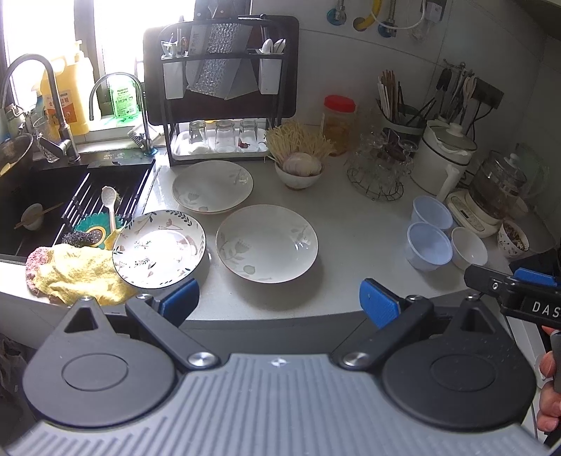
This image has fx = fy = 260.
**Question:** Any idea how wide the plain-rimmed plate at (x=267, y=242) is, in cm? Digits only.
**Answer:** 18.7

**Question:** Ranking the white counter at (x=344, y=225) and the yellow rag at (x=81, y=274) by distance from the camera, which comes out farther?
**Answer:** white counter

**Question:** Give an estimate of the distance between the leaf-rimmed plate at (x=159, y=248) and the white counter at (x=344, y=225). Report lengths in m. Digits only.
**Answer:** 0.394

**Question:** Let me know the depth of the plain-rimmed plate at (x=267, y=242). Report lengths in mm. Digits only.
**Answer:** 508

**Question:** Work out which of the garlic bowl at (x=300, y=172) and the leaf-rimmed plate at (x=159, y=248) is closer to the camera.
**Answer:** leaf-rimmed plate

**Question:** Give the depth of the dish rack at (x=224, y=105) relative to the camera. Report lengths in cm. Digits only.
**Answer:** 62.0

